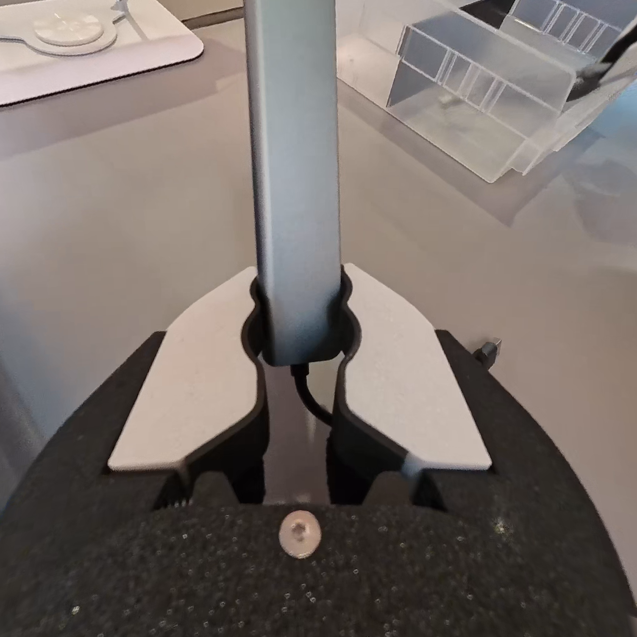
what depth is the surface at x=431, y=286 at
25.2 centimetres
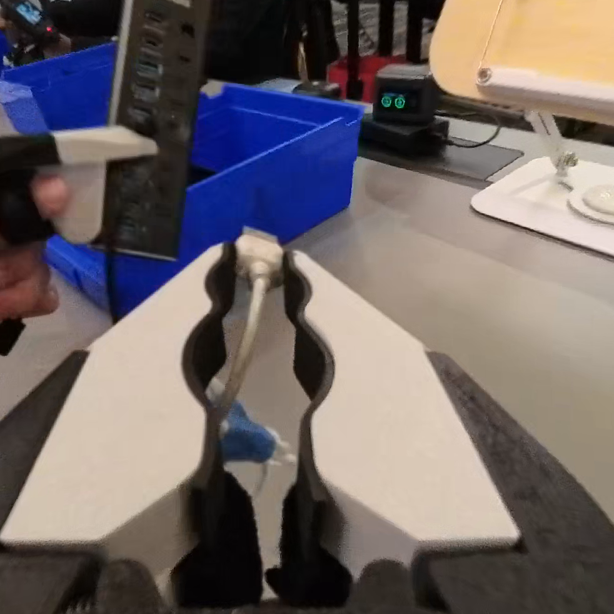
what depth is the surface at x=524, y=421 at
31.2 centimetres
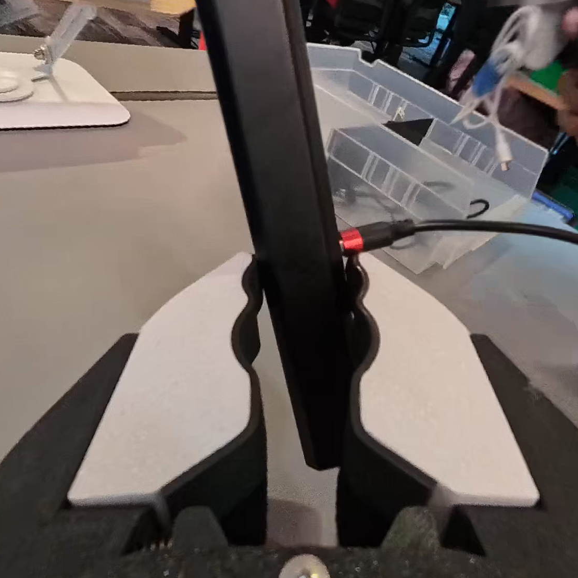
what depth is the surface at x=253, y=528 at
19.1 centimetres
